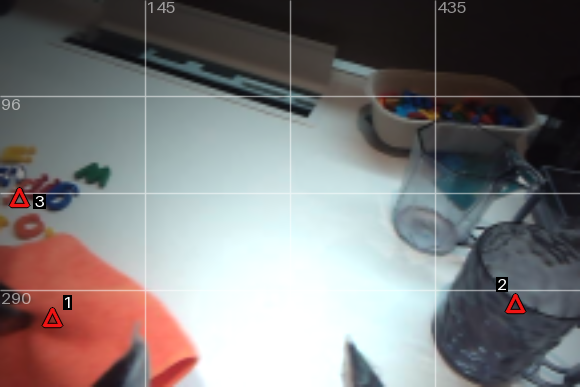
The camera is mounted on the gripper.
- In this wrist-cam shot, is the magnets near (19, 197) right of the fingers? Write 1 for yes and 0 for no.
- 0
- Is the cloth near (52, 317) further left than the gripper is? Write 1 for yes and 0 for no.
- 1
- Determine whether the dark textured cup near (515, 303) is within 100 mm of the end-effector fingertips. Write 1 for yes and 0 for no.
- 0
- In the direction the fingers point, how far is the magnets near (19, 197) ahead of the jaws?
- 271 mm.
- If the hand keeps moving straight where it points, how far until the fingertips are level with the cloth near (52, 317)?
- 105 mm.
